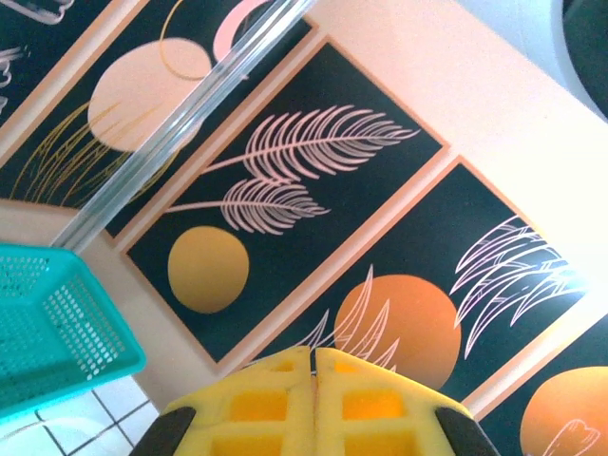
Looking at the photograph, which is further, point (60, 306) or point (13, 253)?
point (60, 306)

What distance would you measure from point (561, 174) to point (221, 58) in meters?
0.663

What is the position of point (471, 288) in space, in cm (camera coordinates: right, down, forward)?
(30.4, 10.4, 67.1)

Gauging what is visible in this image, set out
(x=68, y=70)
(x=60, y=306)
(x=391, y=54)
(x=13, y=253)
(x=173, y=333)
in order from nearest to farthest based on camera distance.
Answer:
1. (x=68, y=70)
2. (x=13, y=253)
3. (x=60, y=306)
4. (x=391, y=54)
5. (x=173, y=333)

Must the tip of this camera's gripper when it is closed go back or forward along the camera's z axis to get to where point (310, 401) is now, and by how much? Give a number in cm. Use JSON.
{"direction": "back", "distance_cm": 2.7}

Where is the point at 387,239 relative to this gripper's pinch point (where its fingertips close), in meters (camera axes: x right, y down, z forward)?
(0.157, -0.016, 0.610)

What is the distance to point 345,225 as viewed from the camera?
720 mm

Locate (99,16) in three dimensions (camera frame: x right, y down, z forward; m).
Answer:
(-0.275, -0.290, 0.504)

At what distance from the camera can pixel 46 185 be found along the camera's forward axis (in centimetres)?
66.6

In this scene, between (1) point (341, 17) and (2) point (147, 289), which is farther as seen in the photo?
(2) point (147, 289)

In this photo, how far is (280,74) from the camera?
2.484ft

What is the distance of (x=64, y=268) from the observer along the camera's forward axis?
25.70 inches

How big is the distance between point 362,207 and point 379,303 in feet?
0.600

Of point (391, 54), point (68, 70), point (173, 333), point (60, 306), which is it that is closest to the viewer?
point (68, 70)

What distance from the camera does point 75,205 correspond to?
0.763 meters

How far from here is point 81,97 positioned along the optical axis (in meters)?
0.579

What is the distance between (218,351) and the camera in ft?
2.488

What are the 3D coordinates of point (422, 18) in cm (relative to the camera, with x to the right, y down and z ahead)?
(22.6, -39.9, 70.2)

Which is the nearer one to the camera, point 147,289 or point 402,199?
point 402,199

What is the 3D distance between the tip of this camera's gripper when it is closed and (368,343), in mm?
646

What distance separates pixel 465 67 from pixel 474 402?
0.603 meters

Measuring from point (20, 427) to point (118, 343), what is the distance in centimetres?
16.1

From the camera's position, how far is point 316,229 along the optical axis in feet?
2.397

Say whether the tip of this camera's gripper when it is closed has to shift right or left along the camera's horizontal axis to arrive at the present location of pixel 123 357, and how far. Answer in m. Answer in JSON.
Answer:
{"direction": "left", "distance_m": 0.292}

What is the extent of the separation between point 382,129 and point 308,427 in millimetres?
705

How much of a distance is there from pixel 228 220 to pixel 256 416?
0.709m

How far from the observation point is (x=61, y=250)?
64.5 cm
